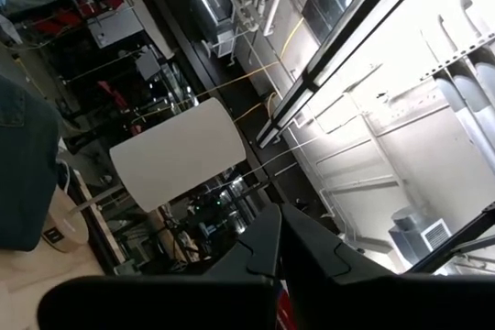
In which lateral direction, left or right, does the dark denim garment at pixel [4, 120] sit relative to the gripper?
left
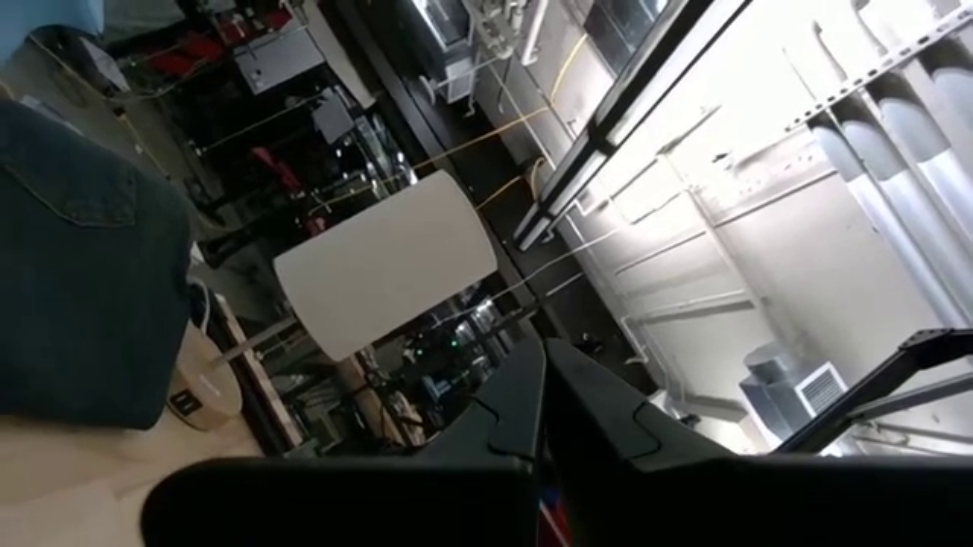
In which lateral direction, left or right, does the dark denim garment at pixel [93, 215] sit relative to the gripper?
left
